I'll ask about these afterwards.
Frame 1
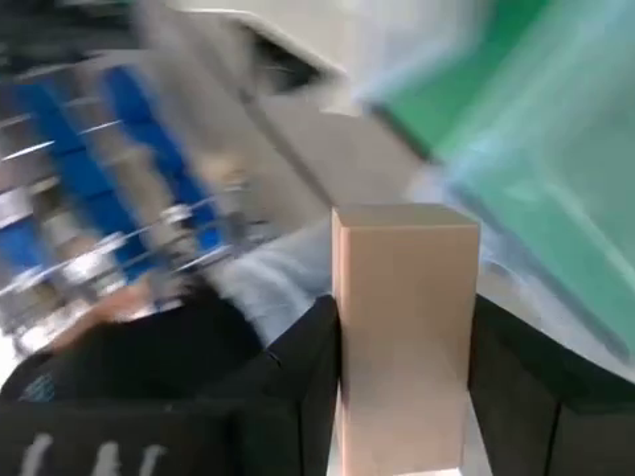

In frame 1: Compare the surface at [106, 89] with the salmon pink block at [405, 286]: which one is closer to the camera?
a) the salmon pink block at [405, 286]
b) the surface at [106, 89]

a

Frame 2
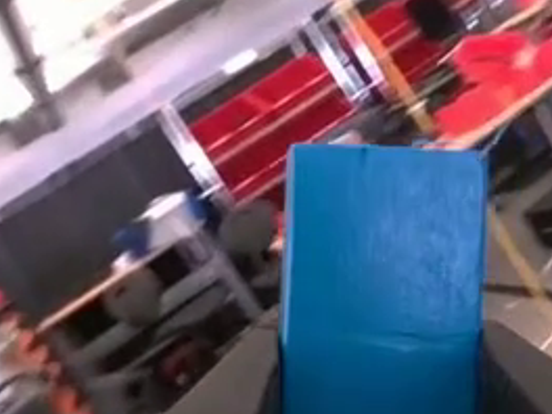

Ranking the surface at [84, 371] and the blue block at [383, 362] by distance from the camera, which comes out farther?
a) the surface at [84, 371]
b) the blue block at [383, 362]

a

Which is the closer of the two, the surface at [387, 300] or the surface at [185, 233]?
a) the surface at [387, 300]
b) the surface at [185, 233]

a

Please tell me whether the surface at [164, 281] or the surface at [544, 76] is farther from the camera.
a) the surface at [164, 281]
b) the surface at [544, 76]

a

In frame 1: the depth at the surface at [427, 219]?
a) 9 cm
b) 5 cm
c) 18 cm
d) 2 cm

a

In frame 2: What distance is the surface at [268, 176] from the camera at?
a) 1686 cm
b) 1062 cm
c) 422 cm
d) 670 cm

c

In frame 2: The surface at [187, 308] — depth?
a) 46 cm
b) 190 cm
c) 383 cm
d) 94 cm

c

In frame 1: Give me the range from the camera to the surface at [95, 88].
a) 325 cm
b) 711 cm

a

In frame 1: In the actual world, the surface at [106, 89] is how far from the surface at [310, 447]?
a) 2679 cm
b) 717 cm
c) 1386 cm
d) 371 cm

d

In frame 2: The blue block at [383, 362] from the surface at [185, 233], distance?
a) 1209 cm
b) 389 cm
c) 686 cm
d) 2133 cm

b

